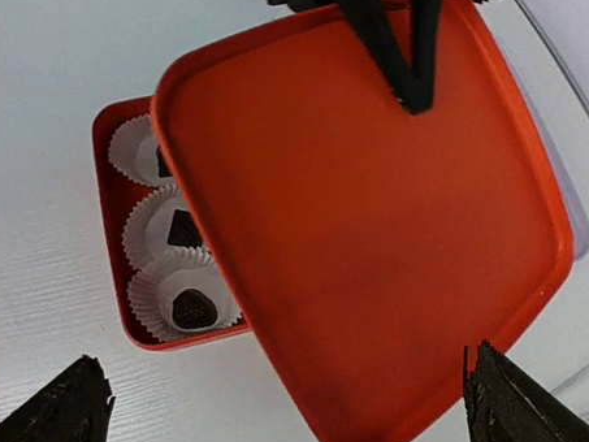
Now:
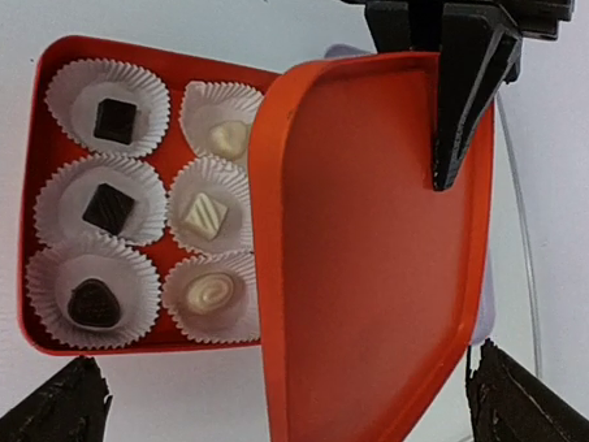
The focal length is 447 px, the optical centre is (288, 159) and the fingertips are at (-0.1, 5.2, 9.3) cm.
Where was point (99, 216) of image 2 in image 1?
[179, 237]
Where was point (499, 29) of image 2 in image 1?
out of view
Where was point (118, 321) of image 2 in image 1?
[217, 319]
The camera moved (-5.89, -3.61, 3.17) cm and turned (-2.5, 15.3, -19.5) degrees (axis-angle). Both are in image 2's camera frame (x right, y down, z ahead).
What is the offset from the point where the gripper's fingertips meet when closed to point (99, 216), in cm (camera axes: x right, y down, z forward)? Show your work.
In image 1: (179, 237)
Lens distortion: too large to triangulate
Depth by eye ≈ 26.3 cm
Right of the camera ≈ -11.9 cm
Down from the camera ≈ 3.6 cm
From the fingertips = (right, down, depth) − fingertips = (-11.9, 3.6, 26.3) − (-0.1, 5.2, 9.3) = (-11.8, -1.6, 17.0) cm
Between the fingers? no
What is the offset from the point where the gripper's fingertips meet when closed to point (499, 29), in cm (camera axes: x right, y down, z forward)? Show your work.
In image 1: out of view, so can't triangulate
Depth by eye ≈ 14.3 cm
Right of the camera ≈ 7.5 cm
Down from the camera ≈ -4.6 cm
From the fingertips = (right, down, depth) − fingertips = (7.5, -4.6, 14.3) − (-0.1, 5.2, 9.3) = (7.6, -9.8, 5.0) cm
Between the fingers? no
